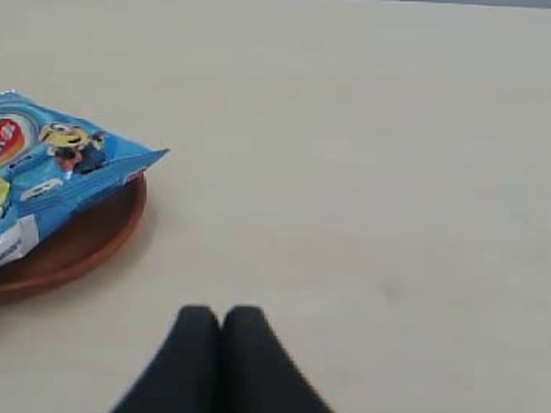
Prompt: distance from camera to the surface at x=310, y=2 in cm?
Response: 69.5

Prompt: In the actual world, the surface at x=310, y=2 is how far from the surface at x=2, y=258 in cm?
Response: 44.3

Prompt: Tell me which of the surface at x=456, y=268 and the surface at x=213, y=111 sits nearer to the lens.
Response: surface at x=456, y=268

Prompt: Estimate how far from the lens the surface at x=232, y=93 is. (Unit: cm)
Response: 54.6

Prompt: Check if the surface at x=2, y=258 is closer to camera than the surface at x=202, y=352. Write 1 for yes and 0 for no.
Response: 0

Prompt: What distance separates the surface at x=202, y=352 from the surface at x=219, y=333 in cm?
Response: 0.7

